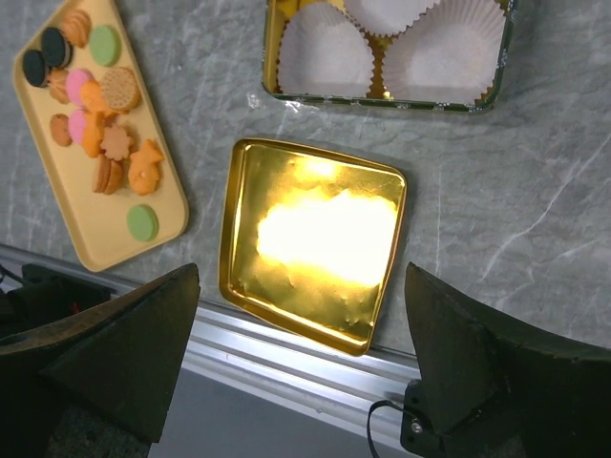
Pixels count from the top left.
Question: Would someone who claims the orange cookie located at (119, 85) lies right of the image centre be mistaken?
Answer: yes

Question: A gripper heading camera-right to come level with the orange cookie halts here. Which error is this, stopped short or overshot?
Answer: overshot

